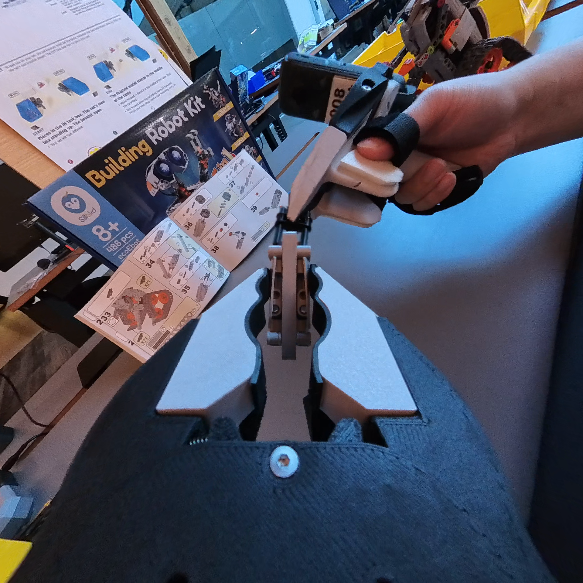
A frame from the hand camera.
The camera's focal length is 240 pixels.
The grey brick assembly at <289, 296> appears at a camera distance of 5.2 in.
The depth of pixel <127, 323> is 13.5 in.
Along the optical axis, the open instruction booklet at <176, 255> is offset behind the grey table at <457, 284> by 5.7 in.
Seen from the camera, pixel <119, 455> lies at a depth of 2.2 in.
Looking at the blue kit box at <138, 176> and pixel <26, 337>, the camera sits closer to the blue kit box at <138, 176>.
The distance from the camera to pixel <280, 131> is 91.2 in.
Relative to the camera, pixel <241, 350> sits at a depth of 3.2 in.
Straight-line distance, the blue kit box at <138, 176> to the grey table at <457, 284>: 15.9 in.
